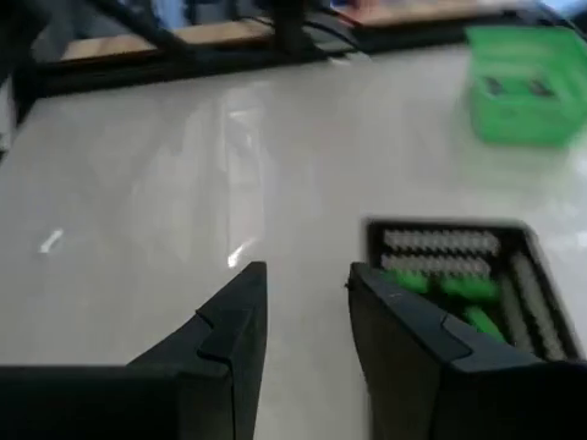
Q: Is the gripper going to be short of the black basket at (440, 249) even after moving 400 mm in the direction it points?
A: no
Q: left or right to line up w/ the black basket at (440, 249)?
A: right
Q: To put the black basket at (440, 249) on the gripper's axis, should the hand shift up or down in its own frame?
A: down
